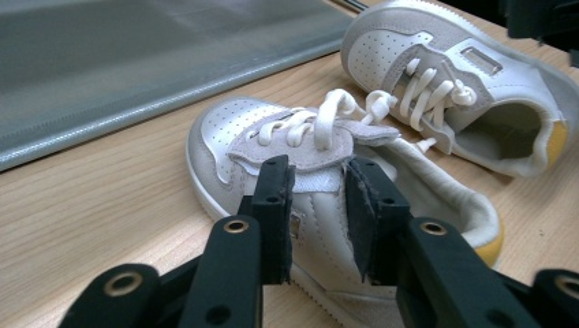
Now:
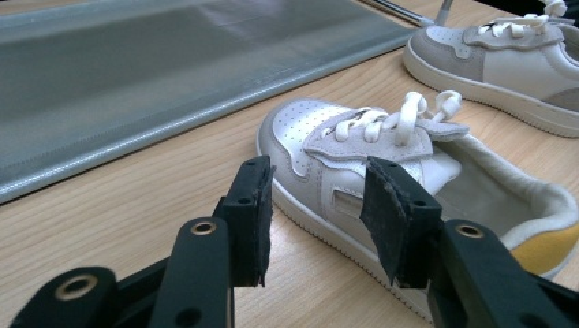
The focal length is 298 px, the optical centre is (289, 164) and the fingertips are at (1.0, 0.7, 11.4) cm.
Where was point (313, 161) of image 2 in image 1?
[236, 167]
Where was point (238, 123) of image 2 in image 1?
[175, 123]
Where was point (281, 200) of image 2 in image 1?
[209, 208]
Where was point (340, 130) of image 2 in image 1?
[264, 133]
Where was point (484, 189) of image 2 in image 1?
[420, 196]
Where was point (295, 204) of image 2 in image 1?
[221, 213]
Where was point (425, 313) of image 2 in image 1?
[350, 325]
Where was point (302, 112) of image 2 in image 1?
[235, 112]
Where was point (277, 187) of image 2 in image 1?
[204, 195]
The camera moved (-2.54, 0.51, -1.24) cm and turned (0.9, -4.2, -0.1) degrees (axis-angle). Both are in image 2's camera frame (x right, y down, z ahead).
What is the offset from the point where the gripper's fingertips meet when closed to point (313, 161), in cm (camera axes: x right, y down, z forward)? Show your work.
In image 1: (236, 167)
Lens distortion: small
With the camera's turn undone = (236, 167) rotated by (-0.9, 4.2, 0.1) degrees = (258, 172)
Shift in x = 258 - 313 = -55 px
Pixels from centre = 258 - 289 = -31 px
Depth = (focal length * move right - pixels from centre * move ahead) / shift = (298 * (-2.54) - (-31) * (-1.24)) / (-55) = (-756.92 - 38.44) / (-55) = -795.36 / (-55) = 14.5 cm
Right of the camera = (x - centre x) * depth / focal length = (313 - 289) * 14.5 / 298 = 1.2 cm
Down from the camera = (y - centre y) * depth / focal length = (161 - 164) * 14.5 / 298 = -0.1 cm
Offset = (right, down, depth) - fingertips = (1.2, -0.1, 14.5) - (1.0, 0.7, 11.4) = (0.2, -0.8, 3.1) cm
Would the fingertips close on that exact spot? no
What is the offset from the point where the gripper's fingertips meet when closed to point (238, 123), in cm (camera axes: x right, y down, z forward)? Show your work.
In image 1: (175, 123)
Lens distortion: small
With the camera's turn undone = (175, 123) rotated by (-0.9, 4.2, 0.1) degrees = (200, 129)
Shift in x = 200 - 238 = -38 px
Pixels from centre = 200 - 289 = -89 px
Depth = (focal length * move right - pixels from centre * move ahead) / shift = (298 * (-2.54) - (-89) * (-1.24)) / (-38) = (-756.92 - 110.36) / (-38) = -867.28 / (-38) = 22.8 cm
Right of the camera = (x - centre x) * depth / focal length = (238 - 289) * 22.8 / 298 = -3.9 cm
Down from the camera = (y - centre y) * depth / focal length = (123 - 164) * 22.8 / 298 = -3.1 cm
Offset = (right, down, depth) - fingertips = (-3.9, -3.1, 22.8) - (1.0, 0.7, 11.4) = (-4.9, -3.8, 11.4) cm
Would the fingertips close on that exact spot? no
